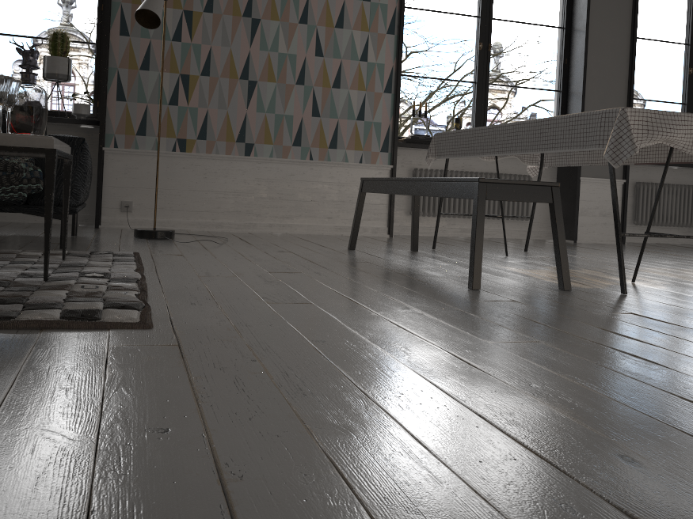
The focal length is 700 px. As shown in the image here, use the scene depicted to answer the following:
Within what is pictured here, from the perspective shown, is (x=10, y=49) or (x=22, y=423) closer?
(x=22, y=423)

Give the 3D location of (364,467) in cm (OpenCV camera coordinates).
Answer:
(2, 29, 100)

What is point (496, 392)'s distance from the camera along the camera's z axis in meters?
1.40

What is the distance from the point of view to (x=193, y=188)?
534 cm

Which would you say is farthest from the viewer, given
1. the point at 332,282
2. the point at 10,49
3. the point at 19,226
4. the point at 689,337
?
the point at 10,49

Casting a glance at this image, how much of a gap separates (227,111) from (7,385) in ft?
14.2

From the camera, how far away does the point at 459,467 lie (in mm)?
1021

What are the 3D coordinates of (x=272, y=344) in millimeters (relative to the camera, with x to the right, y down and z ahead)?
(-177, 203, 1707)

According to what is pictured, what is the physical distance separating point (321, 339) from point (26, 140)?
1265 mm

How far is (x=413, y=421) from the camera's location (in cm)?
121

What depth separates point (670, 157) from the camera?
125 inches

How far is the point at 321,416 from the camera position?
1.21 metres

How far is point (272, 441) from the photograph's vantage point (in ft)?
3.50

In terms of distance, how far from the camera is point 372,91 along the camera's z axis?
224 inches

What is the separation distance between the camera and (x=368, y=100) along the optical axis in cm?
568

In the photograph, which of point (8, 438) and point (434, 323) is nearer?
point (8, 438)

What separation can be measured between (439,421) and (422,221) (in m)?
5.10

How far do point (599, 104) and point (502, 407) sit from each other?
5.69 m

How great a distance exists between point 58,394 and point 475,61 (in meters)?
5.60

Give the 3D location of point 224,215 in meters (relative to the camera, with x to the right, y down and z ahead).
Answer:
(-0.95, -0.34, 5.43)

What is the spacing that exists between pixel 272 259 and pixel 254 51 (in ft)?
7.95

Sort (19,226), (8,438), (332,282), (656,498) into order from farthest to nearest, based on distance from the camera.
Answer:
(19,226) → (332,282) → (8,438) → (656,498)

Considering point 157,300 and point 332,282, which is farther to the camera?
point 332,282
